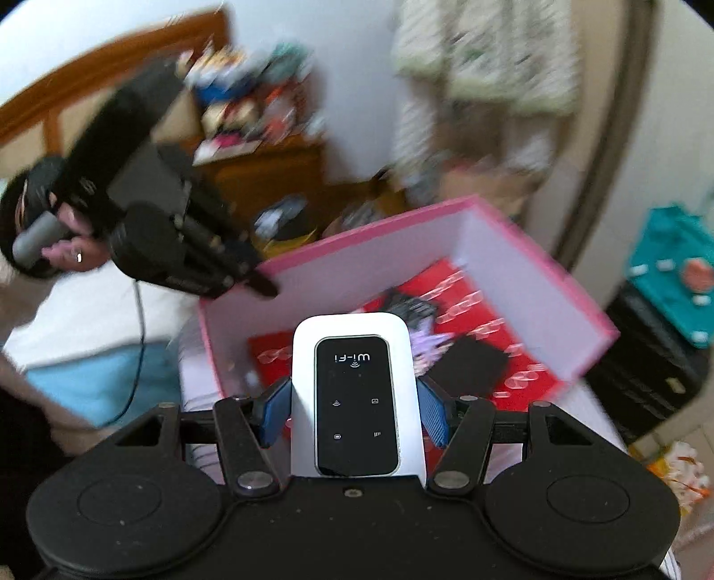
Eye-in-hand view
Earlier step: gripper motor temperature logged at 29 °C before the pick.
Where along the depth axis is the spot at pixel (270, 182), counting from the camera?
Close to 43.5 inches.
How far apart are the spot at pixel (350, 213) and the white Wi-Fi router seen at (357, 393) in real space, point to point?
~56.7 inches
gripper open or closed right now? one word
Closed
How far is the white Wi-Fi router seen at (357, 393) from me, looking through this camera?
Depth: 4.9 inches.
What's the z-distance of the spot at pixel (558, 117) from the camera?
It's roughly 32.5 inches from the lens.
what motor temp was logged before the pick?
29 °C
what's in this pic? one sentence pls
A black gripper holds a white device with a black panel marked WiFi in front of a pink-rimmed box, with another black gripper-like tool at the left.
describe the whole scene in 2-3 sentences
Black jaws with blue inner pads hold a white device with a black WiFi panel at the bottom center. Behind it is an open white box with a pink rim, containing red patterned material, a flat black item and something purple. A hand holds another black tool at the left, and the blurry background shows a bed with a wooden headboard, a cluttered nightstand and hanging lace-like fabric.
